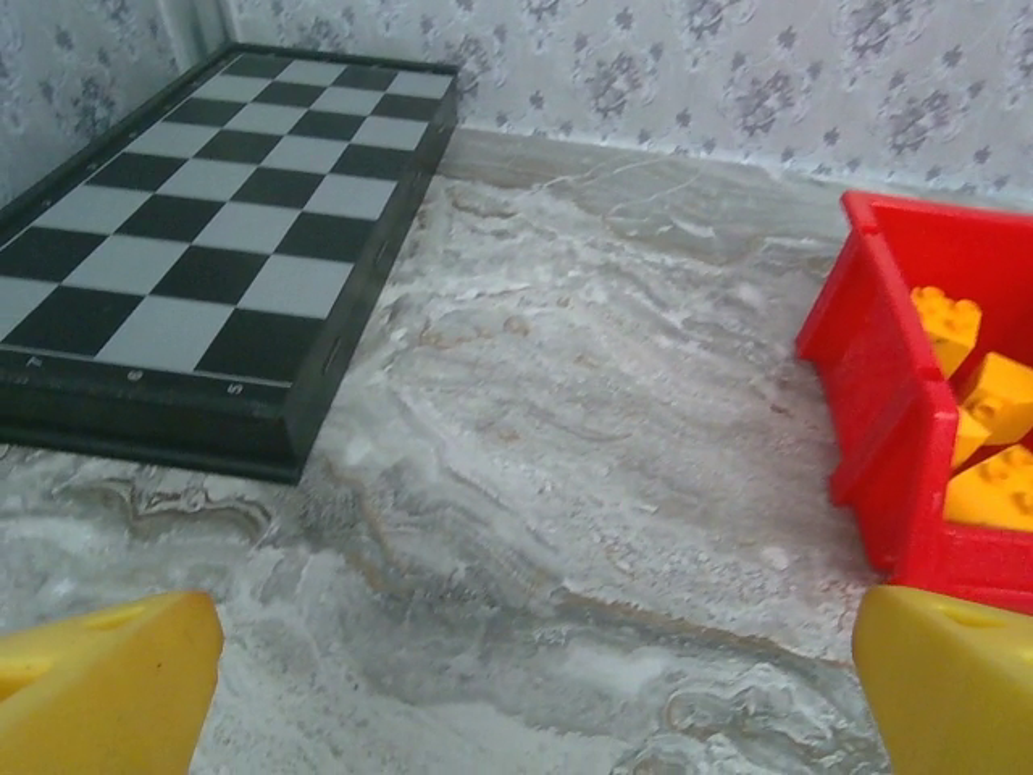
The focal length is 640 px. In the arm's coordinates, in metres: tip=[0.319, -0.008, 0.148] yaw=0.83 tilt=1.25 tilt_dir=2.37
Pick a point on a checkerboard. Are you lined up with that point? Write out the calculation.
Checkerboard: at (179, 242)
Spot straight below the gripper: below the image
Error right in the image ≈ -0.161 m
Error up in the image ≈ 0.222 m
Image right, in the arm's axes = (cos(yaw), sin(yaw)) = (cos(0.83), sin(0.83)) = (0.675, 0.738)
Image up, in the arm's axes = (-sin(yaw), cos(yaw)) = (-0.738, 0.675)
Move = error right * image right + error up * image up = -0.161 * (0.675, 0.738) + 0.222 * (-0.738, 0.675) = (-0.273, 0.031) m
New position = tip + move = (0.319, -0.008) + (-0.273, 0.031) = (0.046, 0.023) m
Length of the move = sqrt((-0.273)^2 + 0.031^2) = 0.275 m
Lined up (within 0.02 m)? 0.275 >= 0.02, so no
